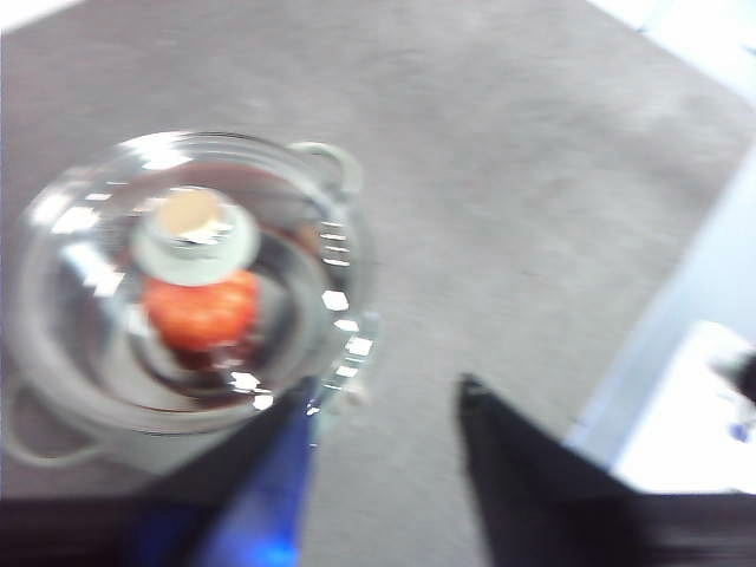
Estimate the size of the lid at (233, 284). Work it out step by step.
Physical size ~ 23.4 cm
Edge pixels: (12, 275), (365, 290)
Size in the image = sqrt((365 - 12)**2 + (290 - 275)**2) = 353 px
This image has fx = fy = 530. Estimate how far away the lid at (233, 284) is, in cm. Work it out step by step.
Distance from the camera = focal length * physical size / size in the image = 530 * 23.4 / 353 = 35.1 cm
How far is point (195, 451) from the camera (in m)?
0.372
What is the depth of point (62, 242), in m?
0.380
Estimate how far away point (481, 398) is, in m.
0.114
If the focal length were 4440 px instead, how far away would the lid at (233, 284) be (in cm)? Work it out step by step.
Distance from the camera = focal length * physical size / size in the image = 4440 * 23.4 / 353 = 294.3 cm
